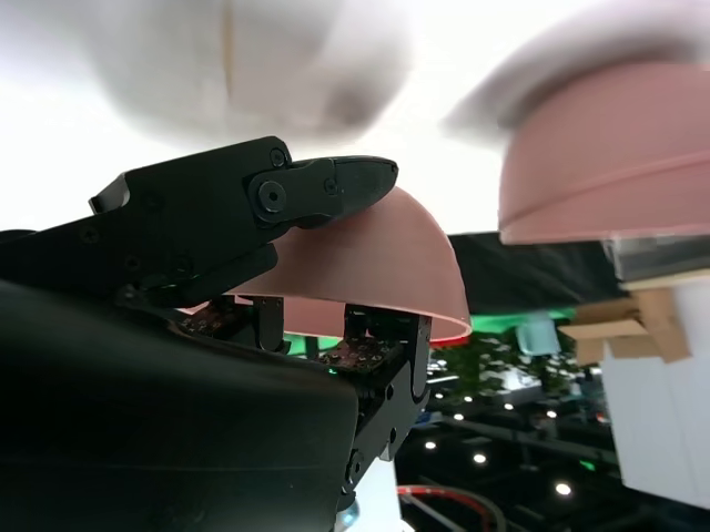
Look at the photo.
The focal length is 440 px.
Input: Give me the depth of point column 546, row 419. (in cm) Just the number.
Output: 463.6
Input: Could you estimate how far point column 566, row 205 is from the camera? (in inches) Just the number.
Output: 8.1
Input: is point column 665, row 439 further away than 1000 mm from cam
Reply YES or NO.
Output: YES
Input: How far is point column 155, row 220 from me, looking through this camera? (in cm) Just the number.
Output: 7.7
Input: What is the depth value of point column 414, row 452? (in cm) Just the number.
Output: 557.6
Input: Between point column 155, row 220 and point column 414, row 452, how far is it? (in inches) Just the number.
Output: 237.5
